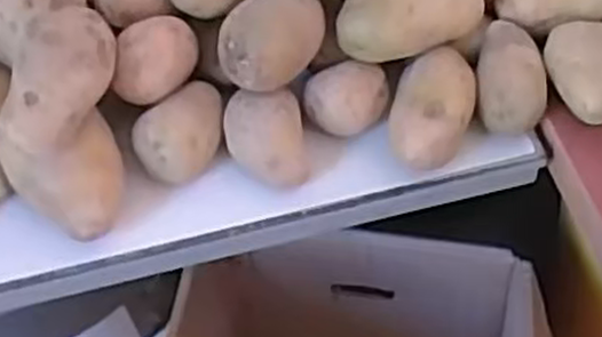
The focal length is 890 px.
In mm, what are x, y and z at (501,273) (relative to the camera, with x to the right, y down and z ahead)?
(161, 84, 701)

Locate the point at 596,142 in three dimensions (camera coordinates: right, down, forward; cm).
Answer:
(18.5, -1.7, 54.7)

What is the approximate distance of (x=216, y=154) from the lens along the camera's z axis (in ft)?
1.888

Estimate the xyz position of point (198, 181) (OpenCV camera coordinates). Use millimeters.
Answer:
(-66, 8, 575)

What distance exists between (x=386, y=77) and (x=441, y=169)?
0.073m

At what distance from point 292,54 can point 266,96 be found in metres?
0.031

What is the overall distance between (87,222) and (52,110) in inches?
2.73

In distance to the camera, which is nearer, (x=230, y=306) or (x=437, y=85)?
(x=437, y=85)

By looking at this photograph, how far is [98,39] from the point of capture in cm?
53.4

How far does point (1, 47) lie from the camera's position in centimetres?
57.5

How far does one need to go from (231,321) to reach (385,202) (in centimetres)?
30.8

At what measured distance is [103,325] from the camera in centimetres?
70.5

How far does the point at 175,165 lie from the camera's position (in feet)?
1.850

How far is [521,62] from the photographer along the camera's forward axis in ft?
1.801

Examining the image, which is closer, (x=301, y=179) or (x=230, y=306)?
(x=301, y=179)

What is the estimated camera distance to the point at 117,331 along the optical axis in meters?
0.722

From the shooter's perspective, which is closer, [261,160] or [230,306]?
[261,160]

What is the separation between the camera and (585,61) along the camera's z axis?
54.1 cm

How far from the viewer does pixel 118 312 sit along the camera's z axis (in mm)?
711

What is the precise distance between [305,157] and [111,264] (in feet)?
0.449

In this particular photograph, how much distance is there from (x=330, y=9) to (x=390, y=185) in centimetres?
12.0
